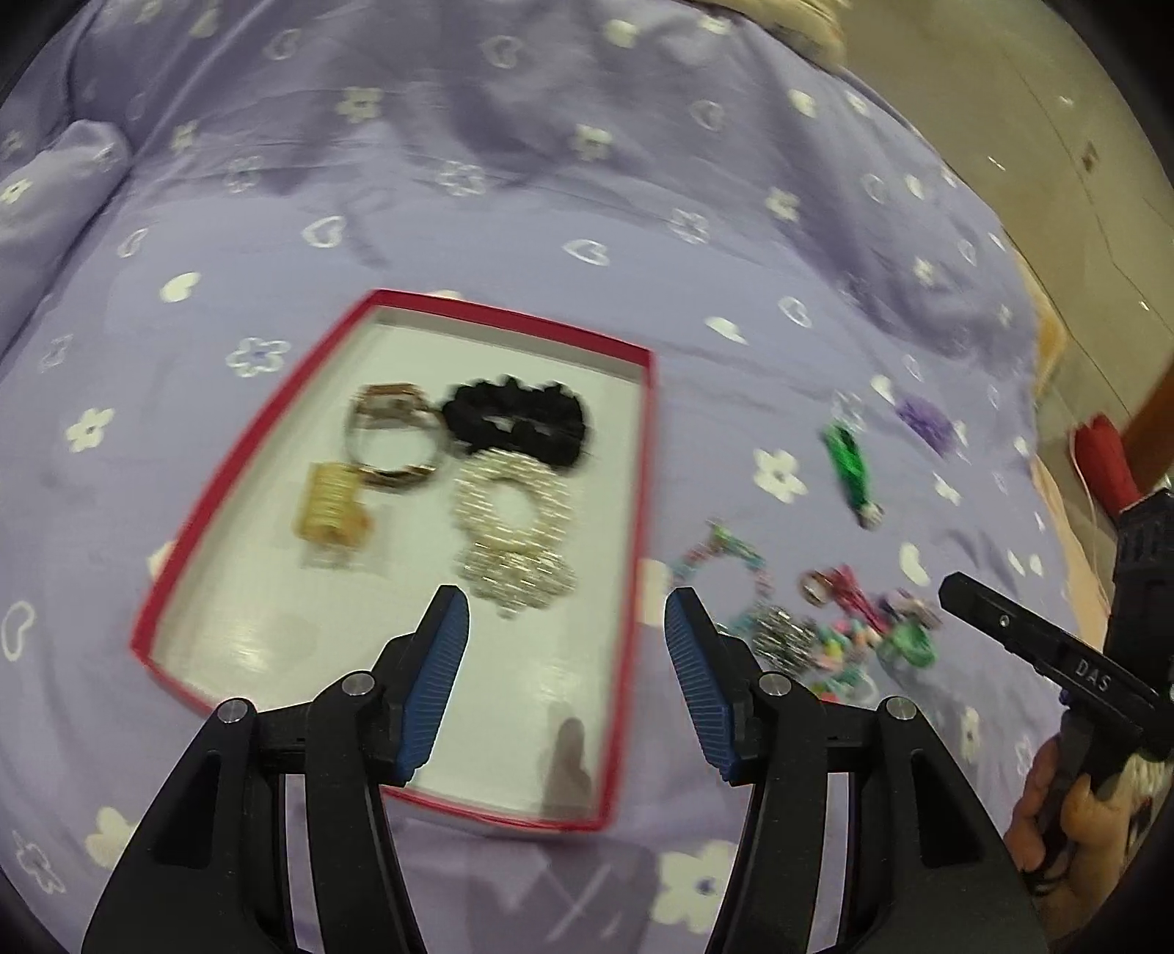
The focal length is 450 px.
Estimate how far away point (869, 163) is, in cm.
37.9
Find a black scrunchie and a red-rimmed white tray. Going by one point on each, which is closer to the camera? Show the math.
Black scrunchie: at (540, 422), depth ≈ 25.8 cm
Red-rimmed white tray: at (250, 617), depth ≈ 16.7 cm
Comparison: 16.7 < 25.8
Closer: red-rimmed white tray
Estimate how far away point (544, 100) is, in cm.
32.9
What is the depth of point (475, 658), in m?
0.18
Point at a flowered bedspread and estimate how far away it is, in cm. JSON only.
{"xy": [389, 147], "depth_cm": 31.9}
